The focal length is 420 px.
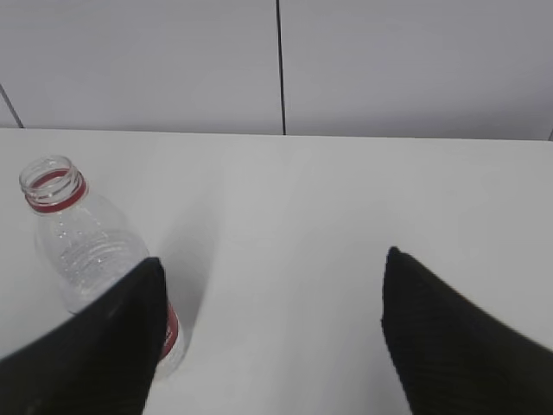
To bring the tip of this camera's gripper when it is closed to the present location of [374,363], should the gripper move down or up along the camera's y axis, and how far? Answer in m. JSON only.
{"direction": "down", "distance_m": 0.124}

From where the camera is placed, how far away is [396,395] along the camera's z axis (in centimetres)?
35.2

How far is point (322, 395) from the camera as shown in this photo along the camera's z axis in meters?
0.355

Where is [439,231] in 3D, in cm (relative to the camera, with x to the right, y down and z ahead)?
(17.8, 4.4, 47.2)

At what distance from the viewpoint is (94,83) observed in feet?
1.986

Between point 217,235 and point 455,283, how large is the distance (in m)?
0.256

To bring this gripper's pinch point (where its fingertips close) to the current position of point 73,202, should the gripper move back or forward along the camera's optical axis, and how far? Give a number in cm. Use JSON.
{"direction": "forward", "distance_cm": 12.0}

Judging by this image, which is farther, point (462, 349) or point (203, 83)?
point (203, 83)

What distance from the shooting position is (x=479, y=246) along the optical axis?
1.490 ft

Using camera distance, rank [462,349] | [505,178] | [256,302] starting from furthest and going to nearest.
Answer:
[505,178]
[256,302]
[462,349]

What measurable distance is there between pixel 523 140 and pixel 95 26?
57.7 centimetres

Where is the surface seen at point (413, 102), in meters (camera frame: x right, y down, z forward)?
(0.184, -0.122, 0.580)

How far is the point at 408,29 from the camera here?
0.509 meters

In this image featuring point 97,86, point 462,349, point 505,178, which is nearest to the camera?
point 462,349

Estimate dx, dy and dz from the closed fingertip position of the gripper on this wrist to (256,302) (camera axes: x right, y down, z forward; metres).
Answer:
(-0.021, 0.084, 0.299)

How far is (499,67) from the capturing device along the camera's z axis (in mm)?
538

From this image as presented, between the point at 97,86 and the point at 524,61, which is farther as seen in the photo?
the point at 97,86

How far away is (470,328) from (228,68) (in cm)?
53.2

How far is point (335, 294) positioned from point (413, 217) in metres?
0.139

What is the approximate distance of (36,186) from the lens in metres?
0.235

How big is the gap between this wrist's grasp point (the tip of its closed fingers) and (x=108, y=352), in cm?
5.0

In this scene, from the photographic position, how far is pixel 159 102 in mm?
618

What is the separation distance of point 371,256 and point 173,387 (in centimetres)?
23.1

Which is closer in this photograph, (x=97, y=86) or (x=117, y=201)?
(x=117, y=201)

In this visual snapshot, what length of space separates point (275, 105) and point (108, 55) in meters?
0.232

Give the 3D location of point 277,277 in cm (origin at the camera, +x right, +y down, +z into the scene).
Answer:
(-0.1, 8.8, 44.0)

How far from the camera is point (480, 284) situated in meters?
0.422
